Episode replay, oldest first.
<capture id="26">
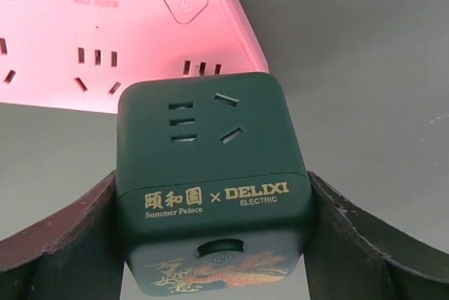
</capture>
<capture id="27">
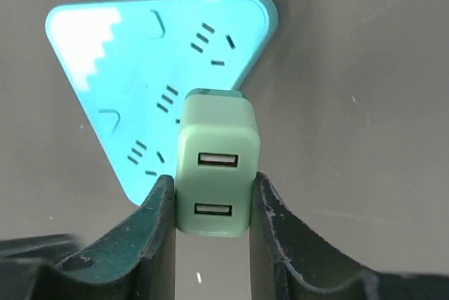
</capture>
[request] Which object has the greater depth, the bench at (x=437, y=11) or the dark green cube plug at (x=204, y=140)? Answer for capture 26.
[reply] the bench
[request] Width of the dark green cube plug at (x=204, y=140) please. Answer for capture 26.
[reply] 56 millimeters
